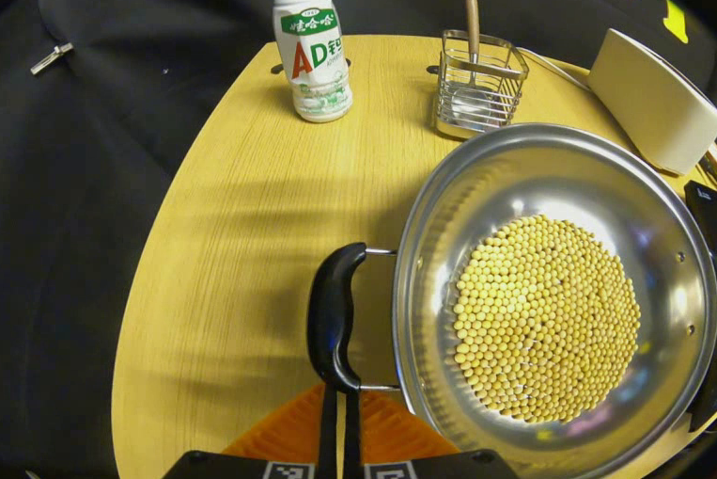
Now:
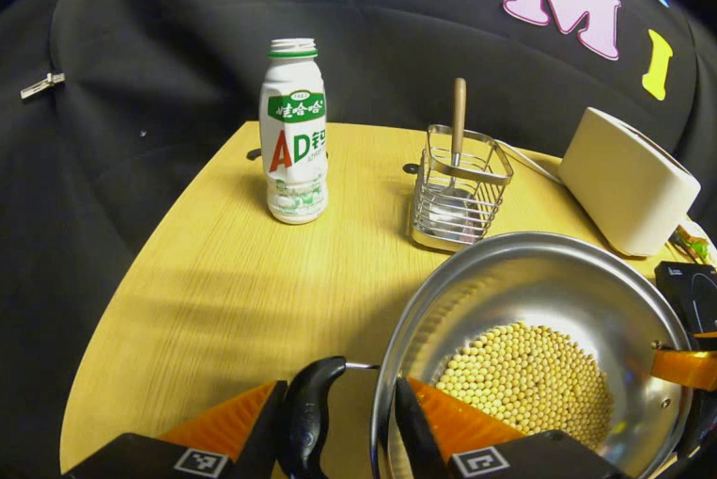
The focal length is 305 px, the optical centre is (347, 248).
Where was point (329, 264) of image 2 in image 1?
[357, 156]
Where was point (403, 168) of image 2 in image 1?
[426, 70]
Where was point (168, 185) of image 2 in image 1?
[198, 113]
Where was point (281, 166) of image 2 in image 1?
[302, 72]
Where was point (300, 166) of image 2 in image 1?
[320, 70]
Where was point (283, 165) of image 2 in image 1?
[304, 71]
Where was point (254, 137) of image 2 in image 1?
[274, 55]
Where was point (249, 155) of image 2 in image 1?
[272, 71]
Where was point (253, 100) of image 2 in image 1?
[266, 23]
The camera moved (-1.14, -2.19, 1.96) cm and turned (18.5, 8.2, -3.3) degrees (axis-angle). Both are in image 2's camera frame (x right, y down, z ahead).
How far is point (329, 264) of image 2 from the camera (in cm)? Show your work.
Match in image 1: (357, 156)
Lens distortion: too large to triangulate
Depth by eye ≈ 25.5 cm
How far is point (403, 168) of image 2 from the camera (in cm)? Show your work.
Match in image 1: (426, 70)
Lens distortion: too large to triangulate
Depth by eye ≈ 39.1 cm
